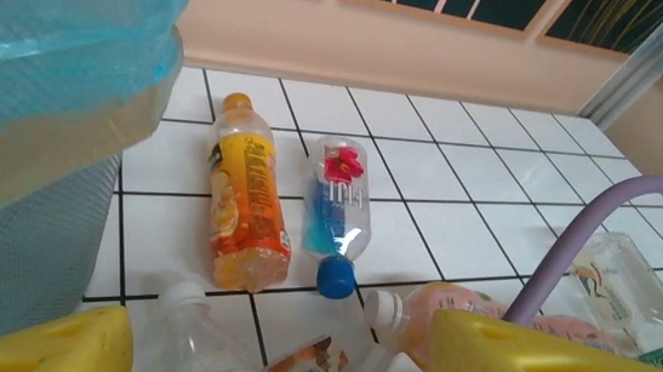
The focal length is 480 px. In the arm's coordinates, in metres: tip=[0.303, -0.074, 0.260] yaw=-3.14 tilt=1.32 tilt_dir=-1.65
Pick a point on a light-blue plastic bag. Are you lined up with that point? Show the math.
Light-blue plastic bag: at (39, 7)
Where the gripper would land, going straight down: below the picture
Error right in the picture: about -0.069 m
Error up in the picture: about 0.065 m
Picture right, in the arm's axes = (cos(yaw), sin(yaw)) = (cos(-3.14), sin(-3.14)) = (-1.000, -0.002)
Picture up, in the arm's axes = (-sin(yaw), cos(yaw)) = (0.002, -1.000)
Move = error right * picture right + error up * picture up = -0.069 * (-1.000, -0.002) + 0.065 * (0.002, -1.000) = (0.069, -0.065) m
New position = tip + move = (0.303, -0.074) + (0.069, -0.065) = (0.372, -0.139) m
Distance to move = sqrt(0.069^2 + (-0.065)^2) = 0.095 m
Lined up (within 0.02 m)? 0.095 >= 0.02, so no
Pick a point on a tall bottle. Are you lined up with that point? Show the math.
Tall bottle: at (249, 239)
Where the gripper would land, going straight down: below the picture
Error right in the picture: about 0.041 m
Error up in the picture: about 0.175 m
Picture right, in the arm's axes = (cos(yaw), sin(yaw)) = (cos(-3.14), sin(-3.14)) = (-1.000, -0.002)
Picture up, in the arm's axes = (-sin(yaw), cos(yaw)) = (0.002, -1.000)
Move = error right * picture right + error up * picture up = 0.041 * (-1.000, -0.002) + 0.175 * (0.002, -1.000) = (-0.041, -0.175) m
New position = tip + move = (0.303, -0.074) + (-0.041, -0.175) = (0.262, -0.249) m
Distance to move = sqrt((-0.041)^2 + (-0.175)^2) = 0.180 m
Lined up (within 0.02 m)? 0.180 >= 0.02, so no
